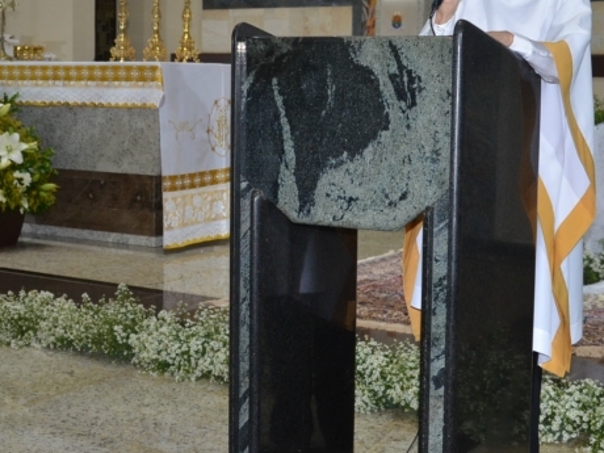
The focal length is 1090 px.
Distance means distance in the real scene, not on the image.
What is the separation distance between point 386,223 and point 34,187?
164 inches

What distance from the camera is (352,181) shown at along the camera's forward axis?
2038mm

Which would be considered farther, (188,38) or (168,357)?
(188,38)

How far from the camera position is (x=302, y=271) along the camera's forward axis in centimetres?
234

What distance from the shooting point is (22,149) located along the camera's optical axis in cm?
574

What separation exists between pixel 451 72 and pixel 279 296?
621 mm

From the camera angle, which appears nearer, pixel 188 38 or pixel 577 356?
pixel 577 356

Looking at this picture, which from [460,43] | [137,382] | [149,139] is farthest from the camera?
[149,139]

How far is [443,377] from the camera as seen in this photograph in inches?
78.8

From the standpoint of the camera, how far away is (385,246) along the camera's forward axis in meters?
6.38

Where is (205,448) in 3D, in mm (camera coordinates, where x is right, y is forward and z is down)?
(-262, 3036, 601)

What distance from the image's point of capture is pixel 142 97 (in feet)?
18.7

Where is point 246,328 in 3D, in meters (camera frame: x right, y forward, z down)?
(-0.11, 2.23, 0.21)

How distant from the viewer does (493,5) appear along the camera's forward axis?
8.05 feet

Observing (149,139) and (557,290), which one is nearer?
(557,290)

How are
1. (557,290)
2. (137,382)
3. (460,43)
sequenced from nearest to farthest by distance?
(460,43) → (557,290) → (137,382)

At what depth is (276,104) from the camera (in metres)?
2.12

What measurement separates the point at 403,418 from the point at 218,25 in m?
8.20

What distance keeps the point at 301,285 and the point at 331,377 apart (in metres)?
0.25

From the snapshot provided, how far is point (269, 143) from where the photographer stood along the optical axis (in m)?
2.13

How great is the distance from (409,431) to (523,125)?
1.28m

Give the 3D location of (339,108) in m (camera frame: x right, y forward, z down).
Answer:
(0.07, 2.05, -0.22)

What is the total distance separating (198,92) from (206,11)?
5.33 metres
